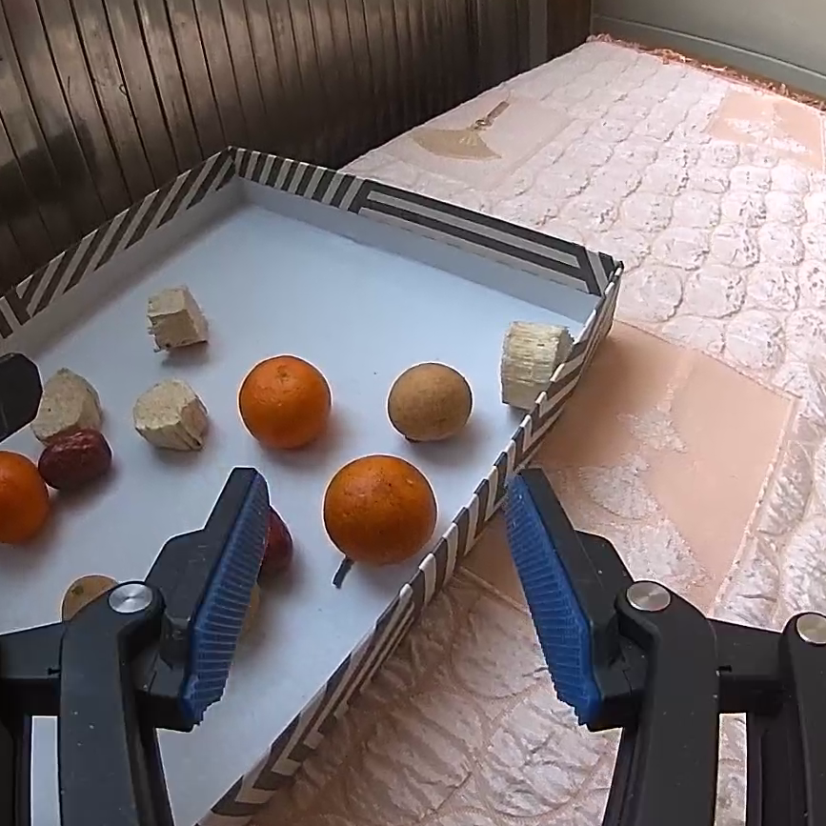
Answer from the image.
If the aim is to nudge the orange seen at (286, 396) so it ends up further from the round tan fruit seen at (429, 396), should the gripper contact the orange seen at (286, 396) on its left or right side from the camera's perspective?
Right.

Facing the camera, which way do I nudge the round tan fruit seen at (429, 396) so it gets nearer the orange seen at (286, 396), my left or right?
Right.

